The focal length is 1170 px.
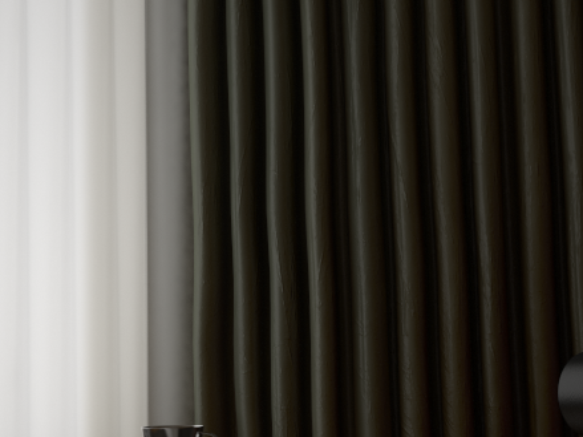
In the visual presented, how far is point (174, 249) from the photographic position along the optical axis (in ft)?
9.40

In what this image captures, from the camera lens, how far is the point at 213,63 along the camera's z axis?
2.85 metres

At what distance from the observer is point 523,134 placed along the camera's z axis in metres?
2.65

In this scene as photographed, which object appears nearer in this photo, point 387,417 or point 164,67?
point 387,417

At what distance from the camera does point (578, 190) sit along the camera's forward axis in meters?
2.61

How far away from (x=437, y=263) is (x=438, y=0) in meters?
0.60

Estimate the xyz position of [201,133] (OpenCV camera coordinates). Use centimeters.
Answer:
(-22, -20, 281)

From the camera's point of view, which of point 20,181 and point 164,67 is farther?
point 164,67

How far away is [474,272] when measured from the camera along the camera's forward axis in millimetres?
2699

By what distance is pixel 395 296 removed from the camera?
2699mm

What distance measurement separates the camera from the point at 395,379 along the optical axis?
8.76ft

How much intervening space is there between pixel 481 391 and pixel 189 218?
0.82 m

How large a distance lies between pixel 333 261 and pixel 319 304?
0.11 meters

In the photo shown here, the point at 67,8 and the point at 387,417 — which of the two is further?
the point at 67,8

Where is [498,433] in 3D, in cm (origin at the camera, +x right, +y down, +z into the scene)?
(45, 47, 257)

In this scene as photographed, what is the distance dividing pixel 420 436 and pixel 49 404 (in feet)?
2.77

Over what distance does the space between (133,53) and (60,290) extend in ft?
2.05

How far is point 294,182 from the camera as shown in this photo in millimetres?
2753

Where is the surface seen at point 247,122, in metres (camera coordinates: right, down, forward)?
(-0.10, -0.23, 2.78)

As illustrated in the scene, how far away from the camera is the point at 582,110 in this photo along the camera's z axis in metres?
2.62

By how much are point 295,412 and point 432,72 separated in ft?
2.73
